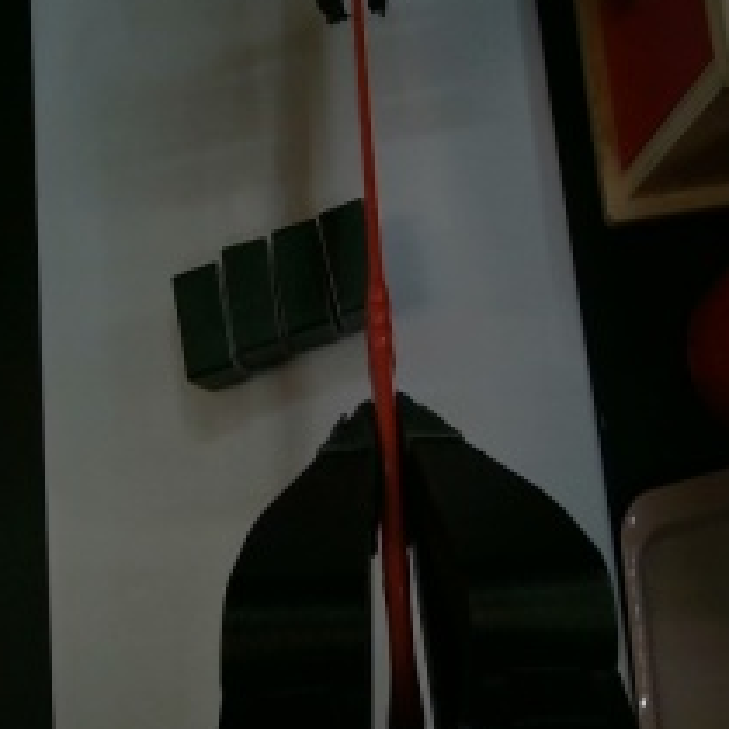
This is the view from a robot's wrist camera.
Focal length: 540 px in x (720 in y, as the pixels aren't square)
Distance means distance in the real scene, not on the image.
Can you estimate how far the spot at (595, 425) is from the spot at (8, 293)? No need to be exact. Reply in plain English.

28 centimeters or so.

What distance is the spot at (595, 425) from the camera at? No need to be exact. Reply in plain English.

Maybe 24 centimeters.

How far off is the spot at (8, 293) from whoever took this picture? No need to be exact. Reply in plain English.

Approximately 26 centimeters.

